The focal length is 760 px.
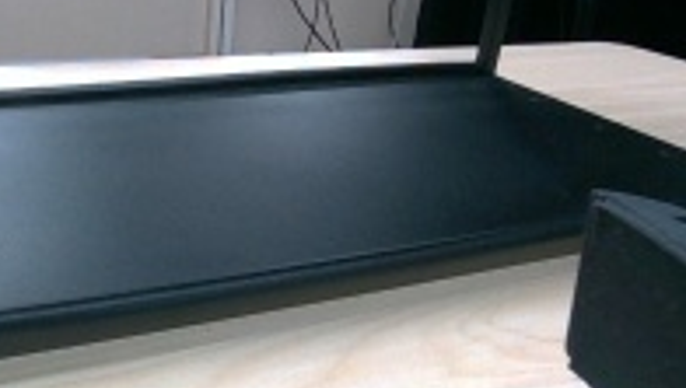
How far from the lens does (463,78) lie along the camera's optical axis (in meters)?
0.47

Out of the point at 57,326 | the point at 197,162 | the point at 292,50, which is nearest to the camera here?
the point at 57,326

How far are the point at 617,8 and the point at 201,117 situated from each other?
1165mm

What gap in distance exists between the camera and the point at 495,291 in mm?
262

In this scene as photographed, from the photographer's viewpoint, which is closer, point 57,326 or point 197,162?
point 57,326

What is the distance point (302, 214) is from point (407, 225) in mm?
37

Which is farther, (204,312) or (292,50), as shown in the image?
(292,50)

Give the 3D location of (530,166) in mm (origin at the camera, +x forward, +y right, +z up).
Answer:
(347, 78, 12)

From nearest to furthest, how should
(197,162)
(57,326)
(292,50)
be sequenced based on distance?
(57,326) → (197,162) → (292,50)

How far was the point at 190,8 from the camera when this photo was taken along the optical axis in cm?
151.5

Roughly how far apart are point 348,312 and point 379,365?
25mm

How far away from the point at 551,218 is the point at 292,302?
0.11 meters

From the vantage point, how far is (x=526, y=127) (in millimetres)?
396

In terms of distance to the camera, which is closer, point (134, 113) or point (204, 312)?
point (204, 312)

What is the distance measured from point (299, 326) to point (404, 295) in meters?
0.04

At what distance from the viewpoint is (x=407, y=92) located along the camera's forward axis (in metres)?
0.43

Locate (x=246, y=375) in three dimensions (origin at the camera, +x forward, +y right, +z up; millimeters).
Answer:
(200, -26, -48)

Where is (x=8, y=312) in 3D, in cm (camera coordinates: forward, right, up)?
(18.8, -8.8, -3.2)

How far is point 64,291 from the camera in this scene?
0.20m

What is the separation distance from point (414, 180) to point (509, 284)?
6.5cm

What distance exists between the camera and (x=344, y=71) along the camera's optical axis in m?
0.43

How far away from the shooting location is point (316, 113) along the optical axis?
372 mm

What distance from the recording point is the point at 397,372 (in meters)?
0.21
